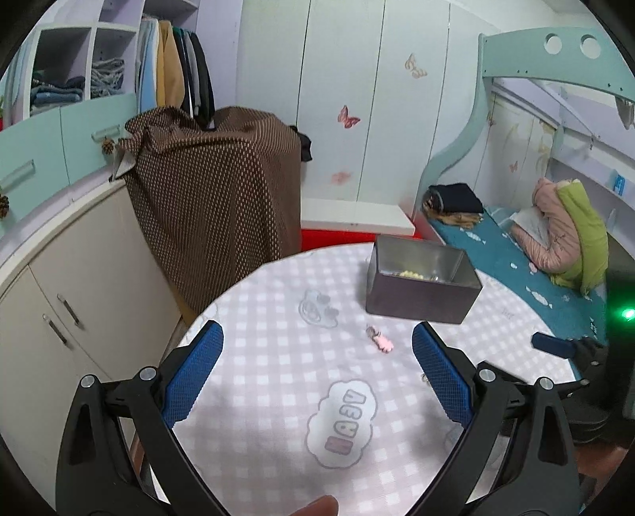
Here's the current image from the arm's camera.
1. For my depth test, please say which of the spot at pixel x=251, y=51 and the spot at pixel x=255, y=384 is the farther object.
the spot at pixel x=251, y=51
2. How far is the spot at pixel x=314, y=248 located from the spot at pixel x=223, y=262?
54.3 centimeters
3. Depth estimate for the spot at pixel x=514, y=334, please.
26.5 centimeters
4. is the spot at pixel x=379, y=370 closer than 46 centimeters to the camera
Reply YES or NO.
YES
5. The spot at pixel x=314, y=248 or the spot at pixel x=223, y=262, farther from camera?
the spot at pixel x=314, y=248
